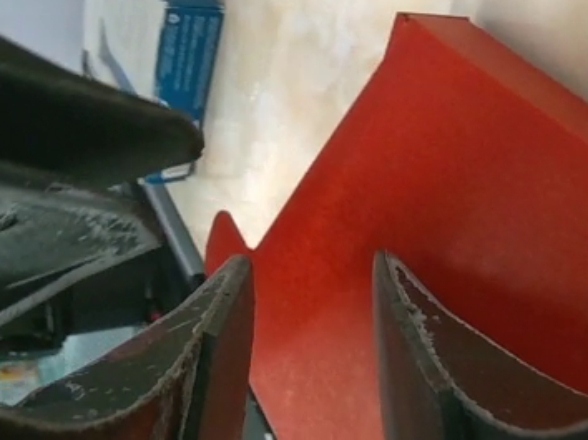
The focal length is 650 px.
Suppose you drive the end effector forward by 13 centimeters. Would you still come up short of the box @ x=151, y=15? (Y/N)
Answer: Y
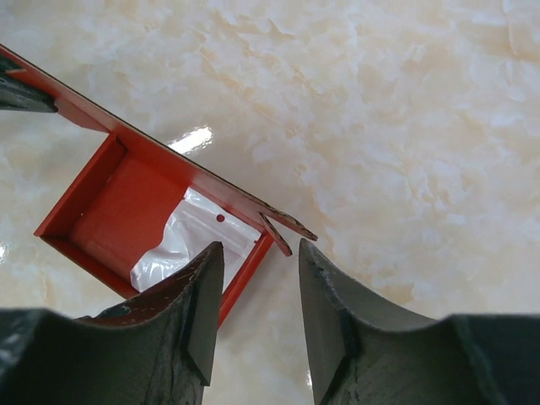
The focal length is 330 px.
Suppose you drive the end effector forward by 3 centimeters. Would you still come up short of the box @ x=111, y=214? (Y/N)
Answer: Y
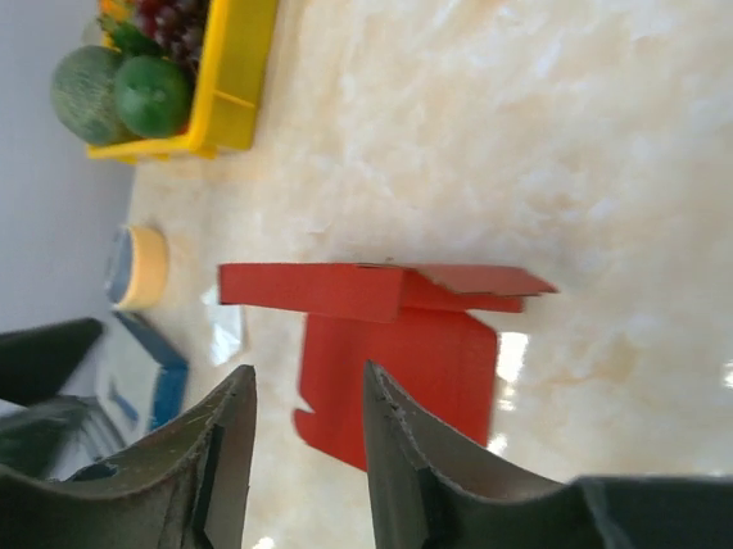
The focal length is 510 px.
Suppose you drive the end effector forward by 20 centimeters. Would you still come up short of the fruit tray @ x=240, y=19? (Y/N)
Answer: Y
